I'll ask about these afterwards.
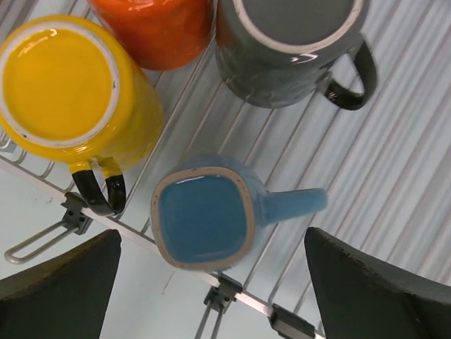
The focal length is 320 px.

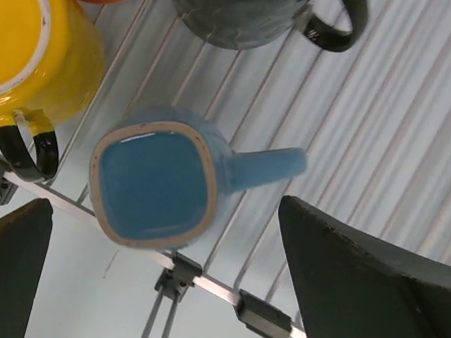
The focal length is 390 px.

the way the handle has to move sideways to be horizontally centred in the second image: left.
